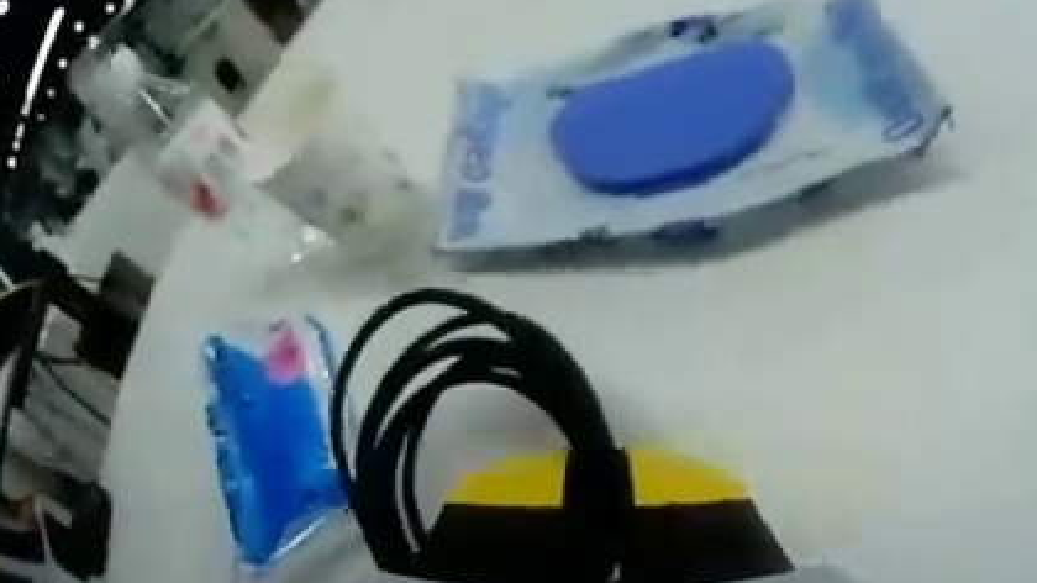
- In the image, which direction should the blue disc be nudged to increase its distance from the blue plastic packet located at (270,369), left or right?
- right
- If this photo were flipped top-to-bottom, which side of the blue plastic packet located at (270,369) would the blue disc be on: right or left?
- right
